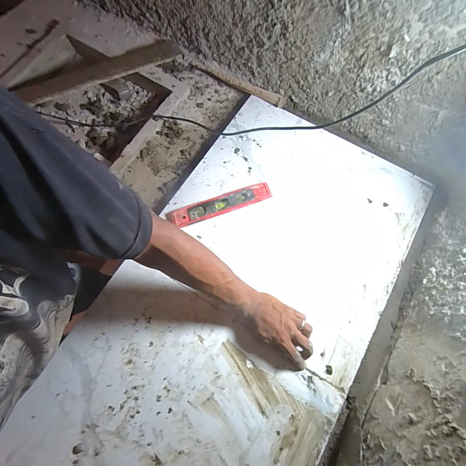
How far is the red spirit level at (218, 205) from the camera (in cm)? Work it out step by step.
Edges: (170, 221), (269, 189)
Actual size ~ 23.0 cm
Size in the image = sqrt((269 - 170)**2 + (221 - 189)**2) = 104 px
Focal length ~ 240 px
Depth = focal length * actual size / size in the image = 240 * 23.0 / 104 = 53.1 cm
